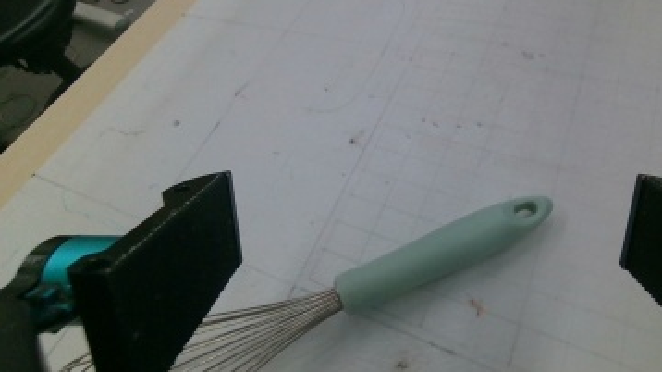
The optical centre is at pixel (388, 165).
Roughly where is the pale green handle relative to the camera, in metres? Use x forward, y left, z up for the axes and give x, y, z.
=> (0.214, -0.045, -0.039)
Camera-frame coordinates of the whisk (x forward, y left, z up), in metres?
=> (0.228, 0.084, -0.099)
